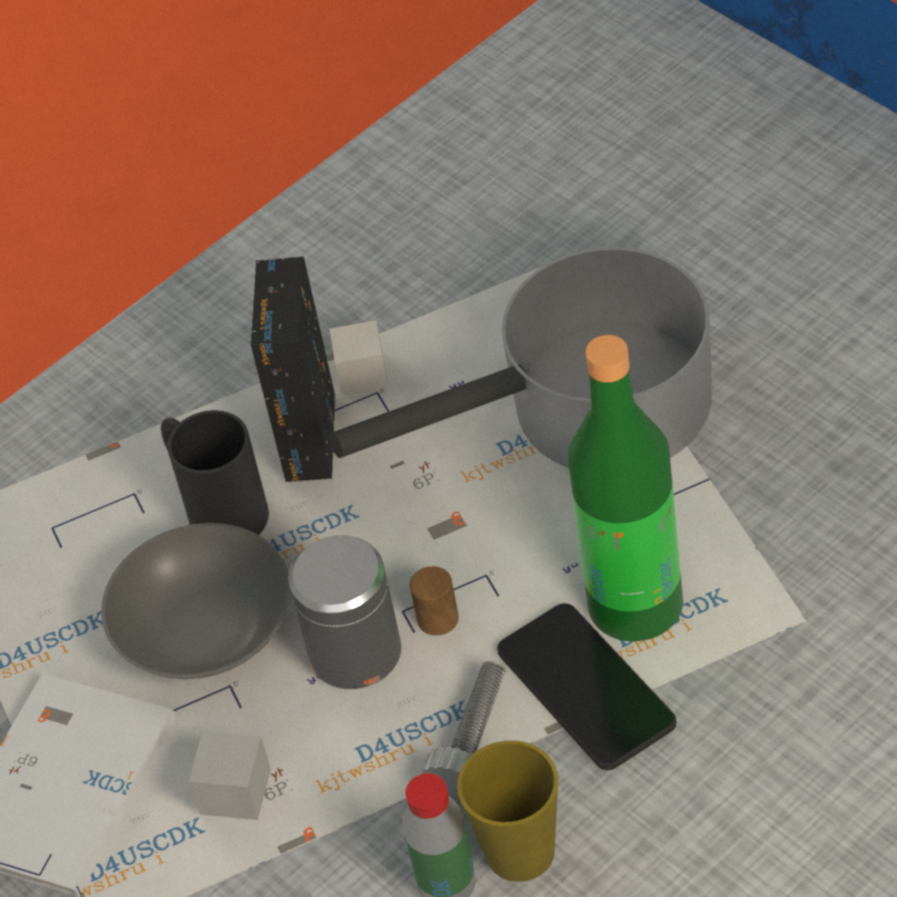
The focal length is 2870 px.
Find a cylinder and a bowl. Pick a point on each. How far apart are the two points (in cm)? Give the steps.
Cylinder: pixel (434, 600), depth ~ 224.3 cm
Bowl: pixel (195, 600), depth ~ 232.6 cm
Difference across the image ~ 19.4 cm
Depth difference = 232.6 - 224.3 = 8.3 cm
Total distance = sqrt(difference across the image**2 + depth difference**2) = sqrt(19.4**2 + 8.3**2) = 21.1 cm
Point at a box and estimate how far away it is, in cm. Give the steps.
Position in the image: (293, 368)
Edge pixels: (268, 259), (317, 479)
Apparent span = sqrt((317 - 268)**2 + (479 - 259)**2) = 225 px
Actual span ~ 19.5 cm
Distance from the camera = focal length * actual span / apparent span = 2870 * 19.5 / 225 = 248.7 cm
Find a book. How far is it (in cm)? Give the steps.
Position in the image: (71, 779)
Edge pixels: (10, 876), (109, 691)
Apparent span = sqrt((109 - 10)**2 + (876 - 691)**2) = 210 px
Actual span ~ 17.2 cm
Distance from the camera = focal length * actual span / apparent span = 2870 * 17.2 / 210 = 235.1 cm
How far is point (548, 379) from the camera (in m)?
2.434
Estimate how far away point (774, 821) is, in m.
2.136
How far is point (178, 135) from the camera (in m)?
3.599
